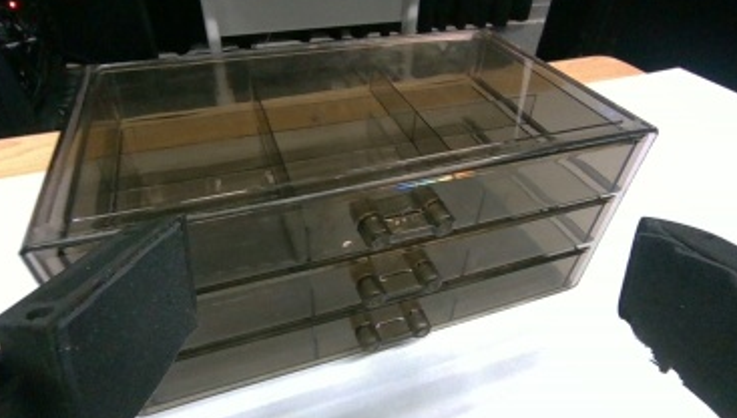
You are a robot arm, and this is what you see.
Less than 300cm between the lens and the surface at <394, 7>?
Yes
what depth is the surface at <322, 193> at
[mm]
It's about 148mm away.
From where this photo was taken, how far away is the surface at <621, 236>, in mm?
Depth: 286mm.
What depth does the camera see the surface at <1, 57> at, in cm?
Around 112.6cm.
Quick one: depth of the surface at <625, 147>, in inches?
Estimated at 7.3in.
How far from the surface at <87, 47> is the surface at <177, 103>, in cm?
roughly 158.6cm
